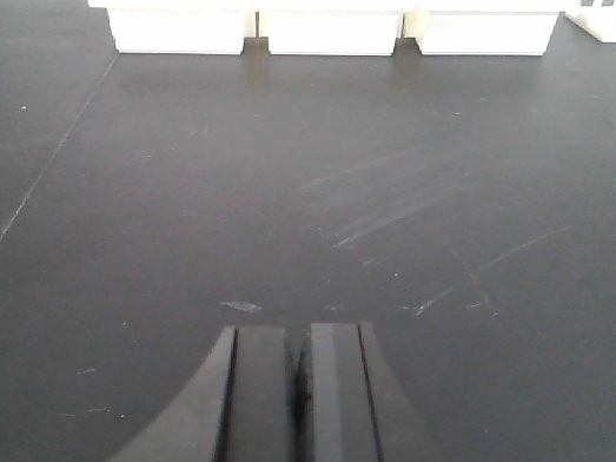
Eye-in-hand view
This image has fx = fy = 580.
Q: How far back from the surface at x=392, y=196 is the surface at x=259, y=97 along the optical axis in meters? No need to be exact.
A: Roughly 0.12 m.
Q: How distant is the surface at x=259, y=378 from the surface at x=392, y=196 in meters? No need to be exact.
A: Roughly 0.32 m.
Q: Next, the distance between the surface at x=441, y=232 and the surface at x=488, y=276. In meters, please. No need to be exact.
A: Roughly 0.04 m.
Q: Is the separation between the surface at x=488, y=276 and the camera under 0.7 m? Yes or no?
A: Yes.
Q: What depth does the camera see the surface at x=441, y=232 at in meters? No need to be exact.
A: Roughly 0.37 m.
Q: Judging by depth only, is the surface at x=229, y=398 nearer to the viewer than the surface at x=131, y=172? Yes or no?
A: Yes.
